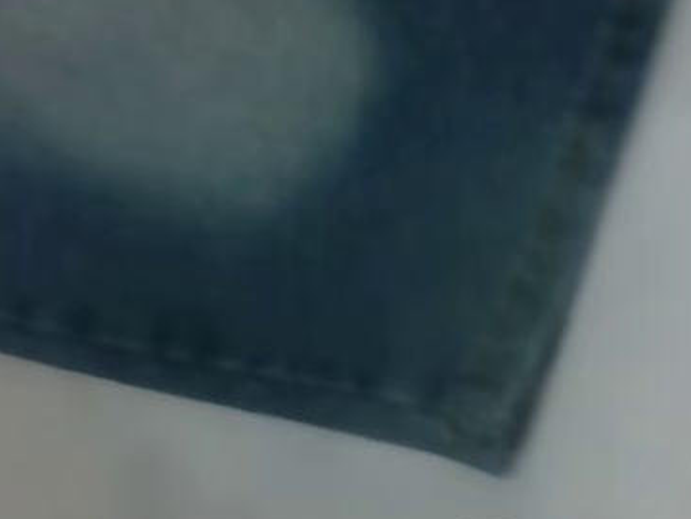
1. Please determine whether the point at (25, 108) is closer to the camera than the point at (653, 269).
no
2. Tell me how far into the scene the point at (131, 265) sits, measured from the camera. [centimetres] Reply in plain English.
Measured from the camera, the point at (131, 265) is 38.1cm away.
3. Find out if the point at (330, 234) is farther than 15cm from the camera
yes
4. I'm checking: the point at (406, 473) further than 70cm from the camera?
no
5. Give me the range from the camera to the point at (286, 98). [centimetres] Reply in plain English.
The camera sees the point at (286, 98) at a depth of 37.3cm.
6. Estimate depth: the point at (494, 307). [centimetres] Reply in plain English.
From the viewpoint of this photo, the point at (494, 307) is 34.1cm away.
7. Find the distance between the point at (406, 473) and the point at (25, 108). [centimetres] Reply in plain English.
The actual distance between the point at (406, 473) and the point at (25, 108) is close to 18.2cm.
